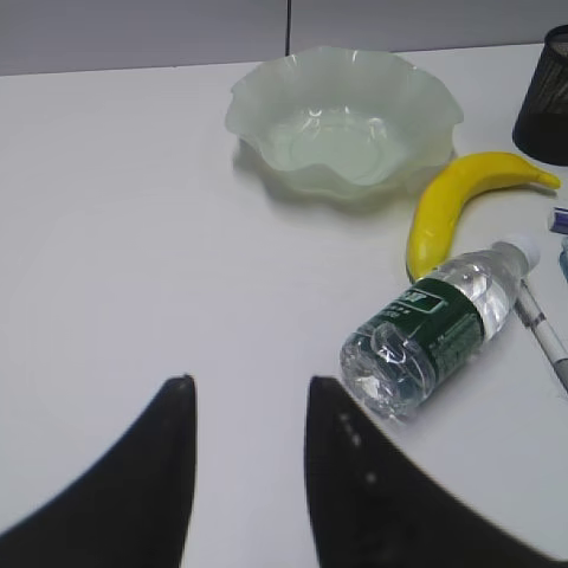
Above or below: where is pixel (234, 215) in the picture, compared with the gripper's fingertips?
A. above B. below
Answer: A. above
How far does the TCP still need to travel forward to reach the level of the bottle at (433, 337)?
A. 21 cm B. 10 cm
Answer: A. 21 cm
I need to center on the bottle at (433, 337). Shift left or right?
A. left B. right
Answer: B. right
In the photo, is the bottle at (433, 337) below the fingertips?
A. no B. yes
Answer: A. no
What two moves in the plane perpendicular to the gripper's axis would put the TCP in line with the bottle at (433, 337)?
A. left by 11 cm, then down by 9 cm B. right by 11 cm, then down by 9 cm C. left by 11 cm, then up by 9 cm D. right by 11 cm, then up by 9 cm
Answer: B. right by 11 cm, then down by 9 cm
